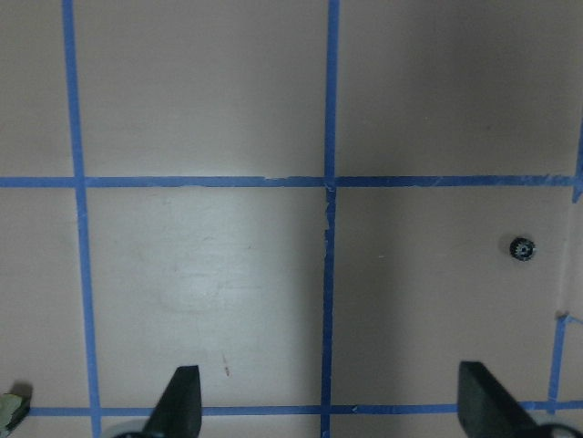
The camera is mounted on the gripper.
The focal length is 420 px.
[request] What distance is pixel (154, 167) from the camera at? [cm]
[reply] 40.2 cm
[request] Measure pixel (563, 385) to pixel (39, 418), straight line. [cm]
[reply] 55.4 cm
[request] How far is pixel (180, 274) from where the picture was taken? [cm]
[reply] 42.0 cm
